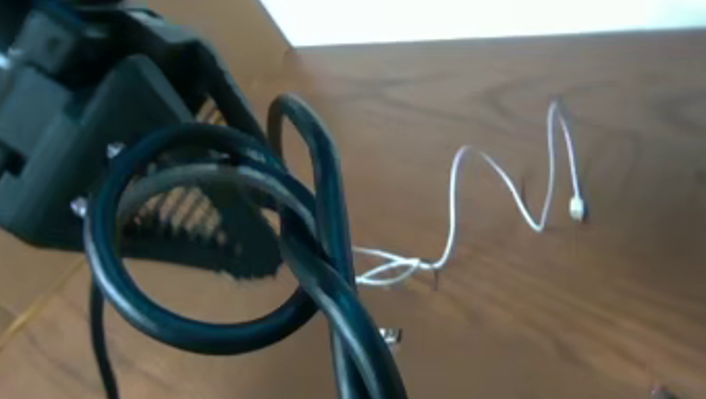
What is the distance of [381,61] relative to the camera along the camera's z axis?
92.9 centimetres

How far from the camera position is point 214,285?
2.470 ft

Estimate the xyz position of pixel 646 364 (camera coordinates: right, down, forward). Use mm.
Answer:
(184, 103, 407)

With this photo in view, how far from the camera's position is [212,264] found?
22.9 cm

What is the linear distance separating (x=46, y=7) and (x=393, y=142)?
1.882 ft

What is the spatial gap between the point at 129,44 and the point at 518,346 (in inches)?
13.48

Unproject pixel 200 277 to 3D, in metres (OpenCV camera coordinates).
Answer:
(-0.176, 0.091, 0.782)

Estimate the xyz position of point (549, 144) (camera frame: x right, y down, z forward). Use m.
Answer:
(0.178, -0.049, 0.612)

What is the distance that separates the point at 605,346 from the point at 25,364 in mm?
752

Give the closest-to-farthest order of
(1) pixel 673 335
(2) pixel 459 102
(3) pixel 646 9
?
(1) pixel 673 335, (3) pixel 646 9, (2) pixel 459 102

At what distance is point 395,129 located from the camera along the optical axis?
30.61 inches

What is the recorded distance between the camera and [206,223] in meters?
0.222

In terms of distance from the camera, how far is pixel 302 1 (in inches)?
40.92

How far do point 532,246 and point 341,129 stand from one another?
375mm

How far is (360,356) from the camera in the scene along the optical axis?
0.298ft

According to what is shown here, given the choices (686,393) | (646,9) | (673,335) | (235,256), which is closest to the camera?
(235,256)

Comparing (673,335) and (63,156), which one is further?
(673,335)

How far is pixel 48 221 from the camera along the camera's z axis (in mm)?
208

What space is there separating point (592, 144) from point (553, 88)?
0.362 feet

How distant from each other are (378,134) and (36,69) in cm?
60.4

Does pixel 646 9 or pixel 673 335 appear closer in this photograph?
pixel 673 335

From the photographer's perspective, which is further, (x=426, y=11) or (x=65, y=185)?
(x=426, y=11)

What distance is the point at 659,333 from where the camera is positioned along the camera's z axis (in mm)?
418
